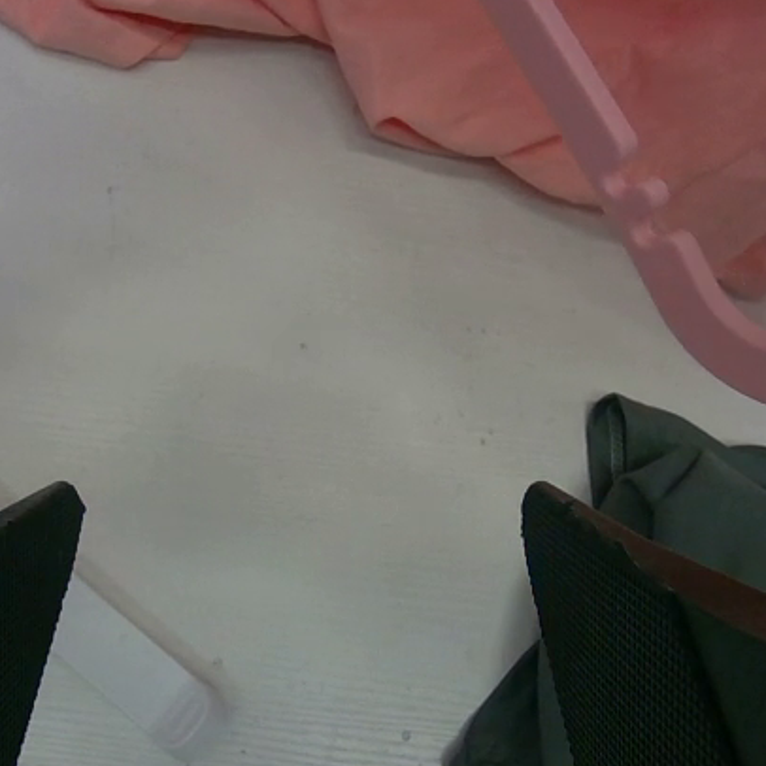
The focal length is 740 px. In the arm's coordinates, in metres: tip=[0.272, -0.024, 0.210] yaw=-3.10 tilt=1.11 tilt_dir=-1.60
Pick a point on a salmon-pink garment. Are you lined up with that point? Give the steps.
Salmon-pink garment: pixel (738, 57)
Going straight down, the gripper lands at: (246, 574)
Error right in the image ≈ 0.209 m
Error up in the image ≈ 0.225 m
Image right, in the arm's axes = (cos(yaw), sin(yaw)) = (cos(-3.10), sin(-3.10)) = (-0.999, -0.042)
Image up, in the arm's axes = (-sin(yaw), cos(yaw)) = (0.042, -0.999)
Move = error right × image right + error up × image up = 0.209 × (-0.999, -0.042) + 0.225 × (0.042, -0.999) = (-0.199, -0.234) m
Target = tip + move = (0.272, -0.024) + (-0.199, -0.234) = (0.073, -0.258) m
Length of the move = √((-0.199)² + (-0.234)²) = 0.307 m
Lined up (within 0.02 m)? 0.307 ≥ 0.02, so no
